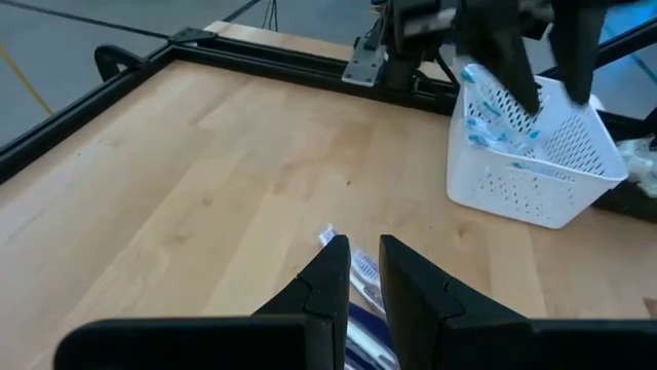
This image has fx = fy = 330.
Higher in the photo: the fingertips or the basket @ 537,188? the basket @ 537,188
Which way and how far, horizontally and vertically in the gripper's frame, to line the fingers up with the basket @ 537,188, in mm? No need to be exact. 187 millimeters to the right; 53 millimeters down
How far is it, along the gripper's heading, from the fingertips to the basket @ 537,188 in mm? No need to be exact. 202 millimeters
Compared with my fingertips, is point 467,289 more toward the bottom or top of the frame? bottom
